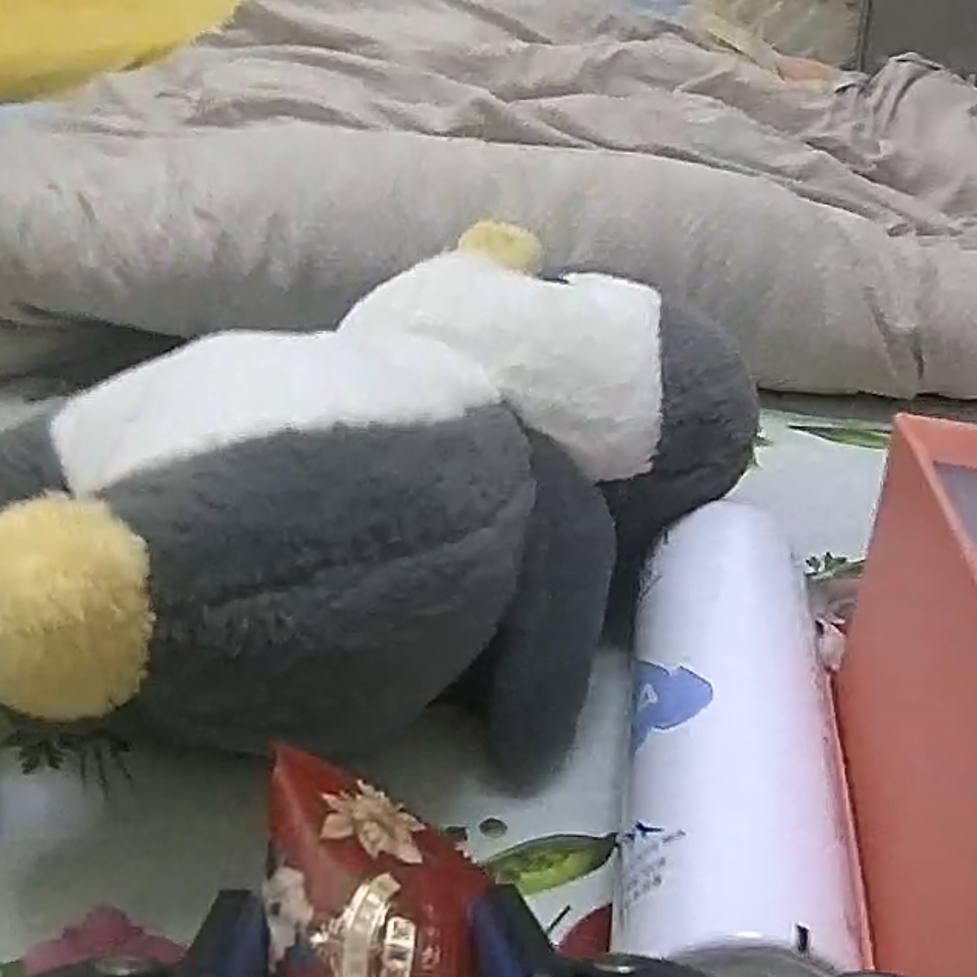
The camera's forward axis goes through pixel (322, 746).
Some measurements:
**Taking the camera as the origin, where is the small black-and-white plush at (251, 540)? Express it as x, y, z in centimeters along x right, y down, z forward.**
(-2.4, -2.2, 24.9)

